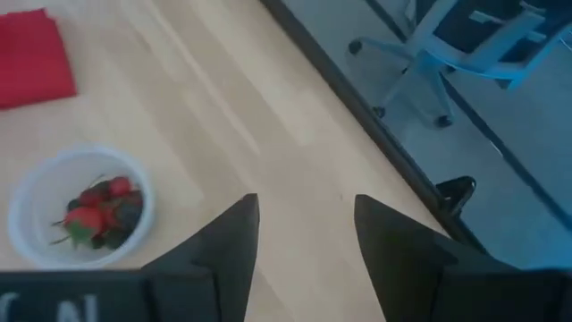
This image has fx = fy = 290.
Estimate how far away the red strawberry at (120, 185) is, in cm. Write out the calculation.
Physical size ≈ 2.3 cm
Edges: (109, 189), (129, 183)
Size in the image = √((129 − 109)² + (189 − 183)²) = 21 px
Distance from the camera = focal length × physical size / size in the image = 290 × 2.3 / 21 = 31.8 cm
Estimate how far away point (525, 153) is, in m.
1.475
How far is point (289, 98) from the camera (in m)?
0.421
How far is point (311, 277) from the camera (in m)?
0.359
